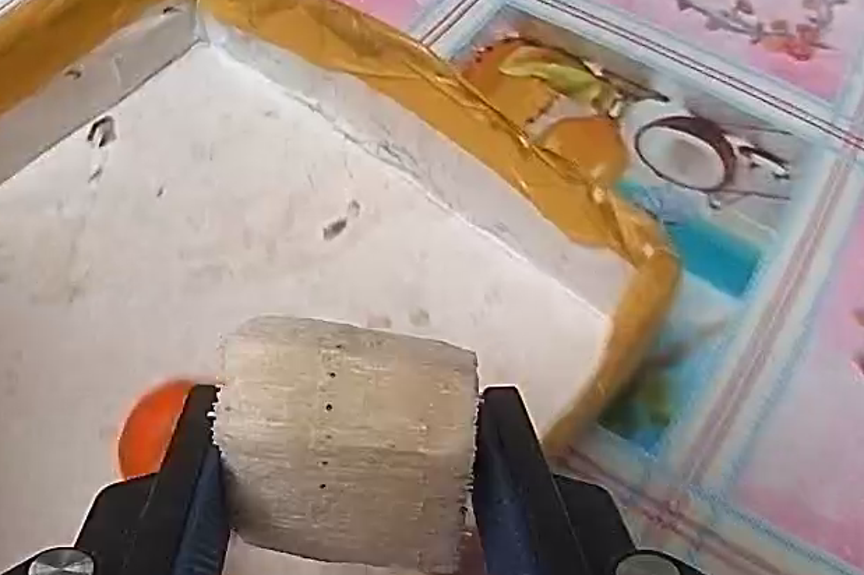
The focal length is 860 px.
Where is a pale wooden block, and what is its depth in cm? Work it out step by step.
Location: (346, 430)
Edges: (214, 428), (472, 457)
Size in the image = sqrt((472 - 214)^2 + (457 - 428)^2) = 260 px
Actual size ≈ 3.2 cm
Depth = focal length * actual size / size in the image = 860 * 3.2 / 260 = 10.6 cm
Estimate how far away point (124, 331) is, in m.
0.225
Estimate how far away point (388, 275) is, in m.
0.228
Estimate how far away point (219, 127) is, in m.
0.266
